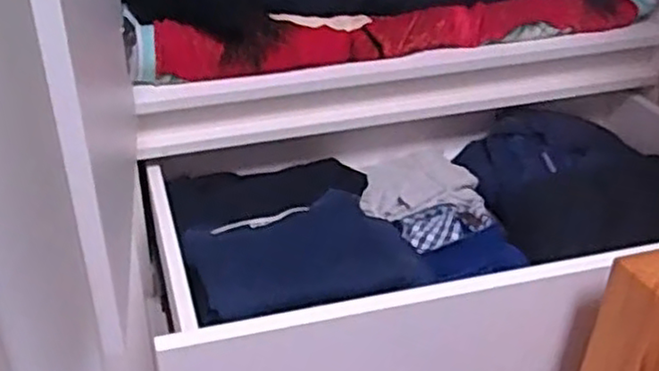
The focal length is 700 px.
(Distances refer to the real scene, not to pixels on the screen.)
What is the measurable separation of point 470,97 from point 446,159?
4.42 inches

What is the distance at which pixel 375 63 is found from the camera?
1.032 meters

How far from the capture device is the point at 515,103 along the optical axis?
3.839 feet

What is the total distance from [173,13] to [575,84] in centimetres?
65.7

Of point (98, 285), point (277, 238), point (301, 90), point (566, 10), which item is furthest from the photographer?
point (566, 10)

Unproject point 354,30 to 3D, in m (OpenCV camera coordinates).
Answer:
(0.034, -0.222, 1.014)

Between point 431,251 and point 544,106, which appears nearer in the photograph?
point 431,251

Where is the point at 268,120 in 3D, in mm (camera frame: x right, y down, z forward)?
(-91, -95, 1024)

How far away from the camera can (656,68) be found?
1.181 m

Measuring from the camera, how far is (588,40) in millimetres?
1138

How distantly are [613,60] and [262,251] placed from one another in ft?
2.244

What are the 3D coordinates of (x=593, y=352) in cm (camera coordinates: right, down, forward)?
(26.5, 17.0, 74.9)

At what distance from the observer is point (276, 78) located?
997 millimetres

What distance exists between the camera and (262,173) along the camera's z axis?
1.104m

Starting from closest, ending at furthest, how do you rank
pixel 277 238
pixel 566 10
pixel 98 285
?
pixel 98 285
pixel 277 238
pixel 566 10

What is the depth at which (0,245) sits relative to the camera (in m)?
1.026

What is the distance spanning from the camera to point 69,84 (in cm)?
43.5

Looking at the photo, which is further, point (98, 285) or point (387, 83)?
point (387, 83)

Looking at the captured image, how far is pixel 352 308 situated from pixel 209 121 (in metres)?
0.418

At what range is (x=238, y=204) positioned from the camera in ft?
3.428

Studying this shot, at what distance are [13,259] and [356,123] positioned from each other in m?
0.572

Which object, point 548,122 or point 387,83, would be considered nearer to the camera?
point 387,83

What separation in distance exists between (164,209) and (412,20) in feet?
1.480
